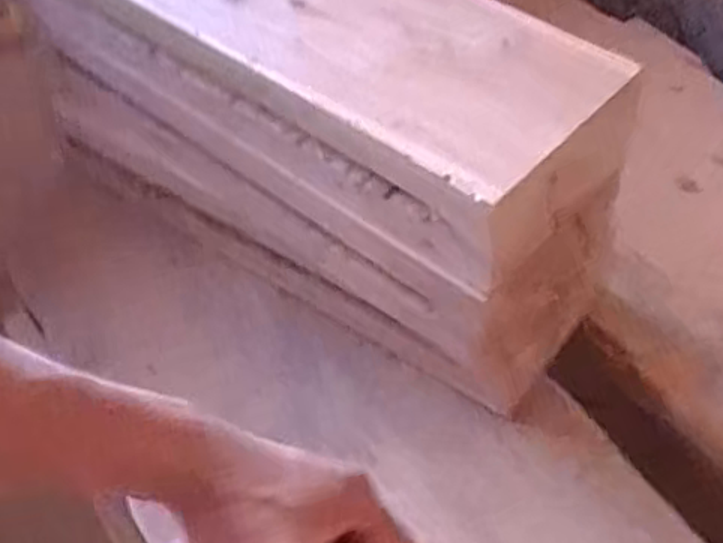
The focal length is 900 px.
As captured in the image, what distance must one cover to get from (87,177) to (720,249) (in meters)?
0.58

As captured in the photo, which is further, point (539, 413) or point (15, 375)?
point (539, 413)

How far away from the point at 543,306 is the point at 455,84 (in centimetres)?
17.7

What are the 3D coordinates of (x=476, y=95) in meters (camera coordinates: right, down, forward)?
(0.069, -0.107, 0.538)

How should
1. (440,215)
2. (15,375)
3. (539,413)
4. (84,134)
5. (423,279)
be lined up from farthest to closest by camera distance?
(84,134) → (539,413) → (423,279) → (440,215) → (15,375)

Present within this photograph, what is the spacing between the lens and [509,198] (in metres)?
0.49

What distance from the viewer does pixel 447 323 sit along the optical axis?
589 mm

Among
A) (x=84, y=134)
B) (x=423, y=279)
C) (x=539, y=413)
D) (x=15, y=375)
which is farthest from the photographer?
(x=84, y=134)

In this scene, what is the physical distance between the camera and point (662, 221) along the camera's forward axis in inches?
30.82

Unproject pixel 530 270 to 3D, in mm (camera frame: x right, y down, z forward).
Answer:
(108, -1, 577)

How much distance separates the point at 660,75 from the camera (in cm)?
88.3

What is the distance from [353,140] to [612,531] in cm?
31.1

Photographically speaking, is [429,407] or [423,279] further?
[429,407]

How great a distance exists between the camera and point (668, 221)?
2.577 ft

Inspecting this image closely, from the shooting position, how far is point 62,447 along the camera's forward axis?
15.82 inches

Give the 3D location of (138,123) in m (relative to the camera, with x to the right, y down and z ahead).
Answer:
(-0.198, -0.131, 0.784)

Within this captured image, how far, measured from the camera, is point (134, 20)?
0.67m

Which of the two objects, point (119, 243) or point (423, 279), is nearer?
point (423, 279)

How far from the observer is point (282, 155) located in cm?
62.1

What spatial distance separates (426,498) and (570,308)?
17.7cm

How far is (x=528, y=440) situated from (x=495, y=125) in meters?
0.25

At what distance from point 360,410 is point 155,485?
27.4cm

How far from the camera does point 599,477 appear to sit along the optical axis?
2.060 feet
